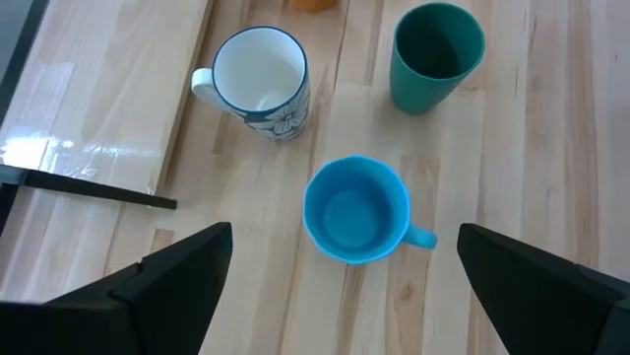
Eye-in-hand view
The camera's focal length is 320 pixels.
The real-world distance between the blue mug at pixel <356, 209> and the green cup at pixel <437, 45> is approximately 18.9 cm.
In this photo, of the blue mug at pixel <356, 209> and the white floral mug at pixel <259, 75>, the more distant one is the blue mug.
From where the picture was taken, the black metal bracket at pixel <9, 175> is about 19.1 cm away.
